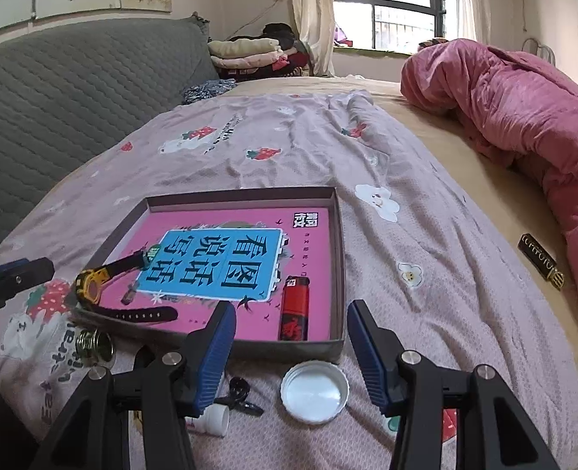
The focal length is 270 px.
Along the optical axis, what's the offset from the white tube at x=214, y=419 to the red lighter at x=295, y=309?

~0.070 meters

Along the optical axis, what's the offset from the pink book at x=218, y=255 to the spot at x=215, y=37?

~1.406 meters

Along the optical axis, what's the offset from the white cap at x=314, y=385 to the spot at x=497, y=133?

~0.232 meters

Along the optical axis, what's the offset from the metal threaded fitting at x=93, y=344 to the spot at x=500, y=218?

~0.146 meters

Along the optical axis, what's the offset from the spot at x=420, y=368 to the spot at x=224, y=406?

~0.093 meters

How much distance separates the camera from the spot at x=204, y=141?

~0.589 meters

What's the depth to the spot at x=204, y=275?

~0.267 meters

